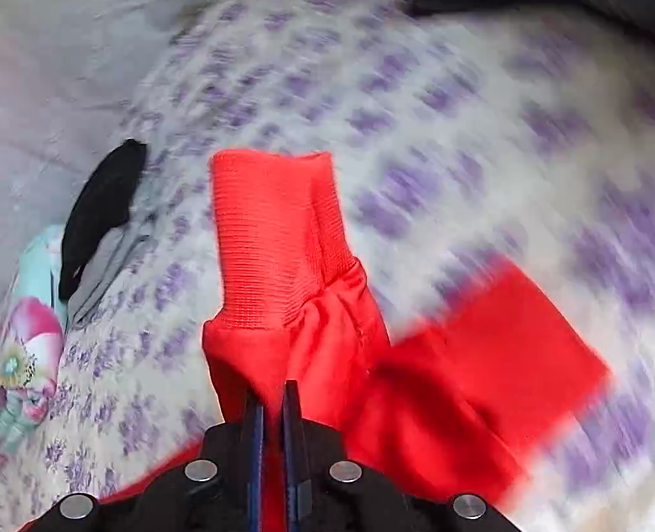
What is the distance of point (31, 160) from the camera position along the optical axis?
0.661m

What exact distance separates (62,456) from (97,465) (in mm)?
128

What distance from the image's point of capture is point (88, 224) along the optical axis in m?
0.550

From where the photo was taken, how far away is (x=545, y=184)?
18.4cm

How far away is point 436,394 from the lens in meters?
0.145

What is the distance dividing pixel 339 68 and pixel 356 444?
39.2cm

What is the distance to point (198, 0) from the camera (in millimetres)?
576

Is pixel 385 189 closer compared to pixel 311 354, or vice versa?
pixel 311 354

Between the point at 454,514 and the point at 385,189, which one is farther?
the point at 385,189

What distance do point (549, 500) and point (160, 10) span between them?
2.562 ft

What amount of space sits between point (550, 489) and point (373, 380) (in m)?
0.091

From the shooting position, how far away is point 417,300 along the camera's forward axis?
0.675ft

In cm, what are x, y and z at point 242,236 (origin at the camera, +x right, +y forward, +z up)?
(-2.6, 12.0, 0.9)

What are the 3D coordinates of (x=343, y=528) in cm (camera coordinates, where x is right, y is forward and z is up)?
(0.4, 6.2, -4.7)

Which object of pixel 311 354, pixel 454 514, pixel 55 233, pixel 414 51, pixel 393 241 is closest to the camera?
pixel 454 514

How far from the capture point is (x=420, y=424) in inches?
5.74

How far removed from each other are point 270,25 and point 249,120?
17.4 centimetres

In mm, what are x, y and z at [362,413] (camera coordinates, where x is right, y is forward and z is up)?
(16, 162, -62)

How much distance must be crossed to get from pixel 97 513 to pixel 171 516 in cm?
1.5

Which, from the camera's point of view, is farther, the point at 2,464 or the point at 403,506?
the point at 2,464

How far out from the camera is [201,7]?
589 millimetres

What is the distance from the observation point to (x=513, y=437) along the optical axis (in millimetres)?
126

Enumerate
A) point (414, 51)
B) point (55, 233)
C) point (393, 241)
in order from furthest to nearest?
point (55, 233) > point (414, 51) > point (393, 241)
